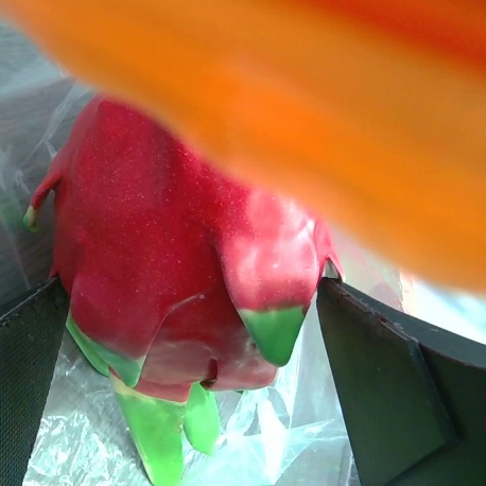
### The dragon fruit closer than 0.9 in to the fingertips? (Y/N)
N

